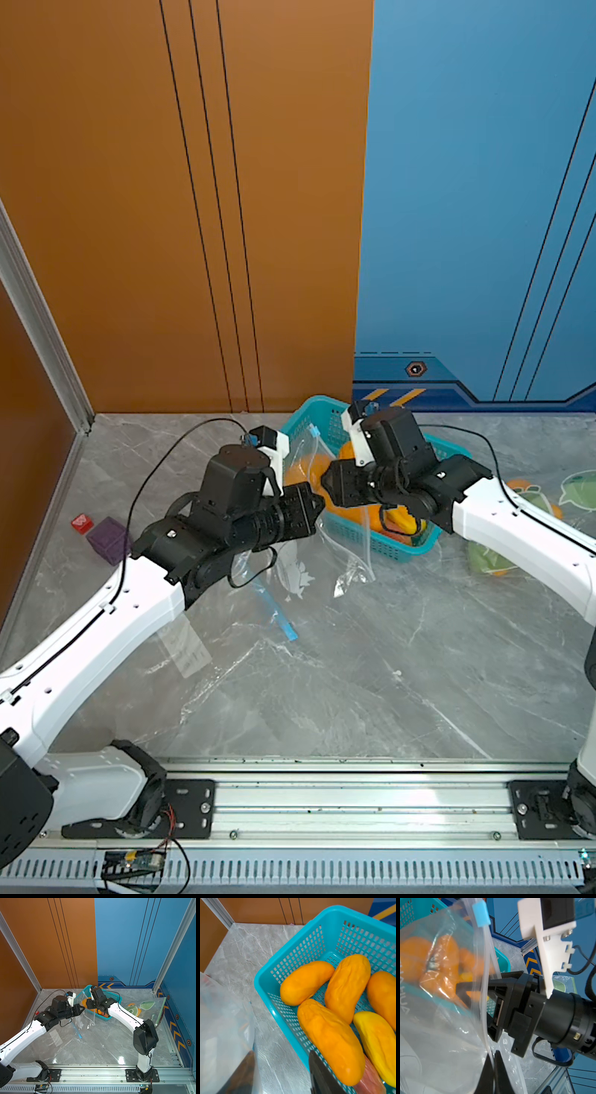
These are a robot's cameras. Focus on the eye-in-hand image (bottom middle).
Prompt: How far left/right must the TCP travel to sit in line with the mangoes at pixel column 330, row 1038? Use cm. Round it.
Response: Right: 8cm

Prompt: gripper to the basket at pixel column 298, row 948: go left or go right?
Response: Right

